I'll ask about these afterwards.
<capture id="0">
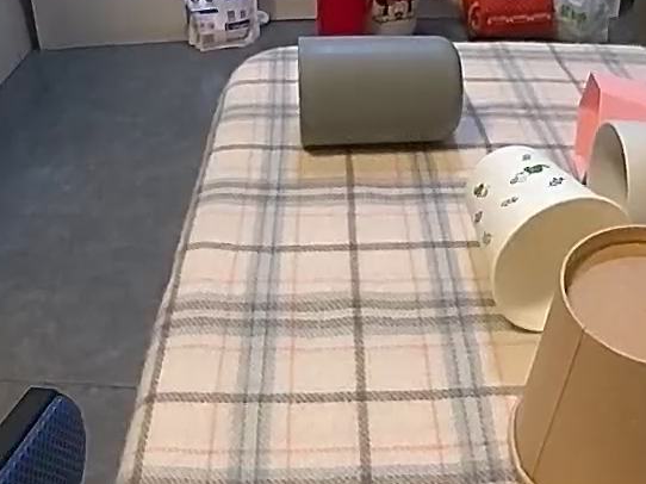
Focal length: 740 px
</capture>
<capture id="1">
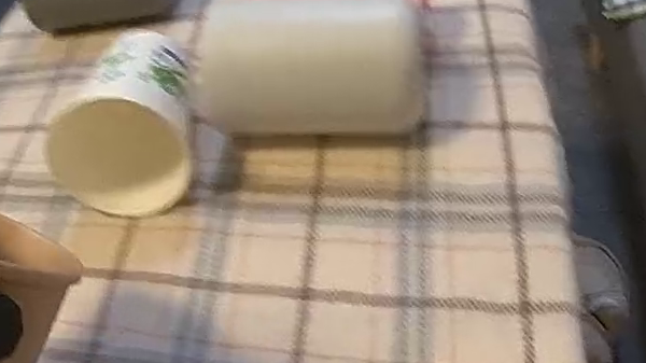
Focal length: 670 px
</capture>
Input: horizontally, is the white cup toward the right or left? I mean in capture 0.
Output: right
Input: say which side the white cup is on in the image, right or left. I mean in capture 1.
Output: left
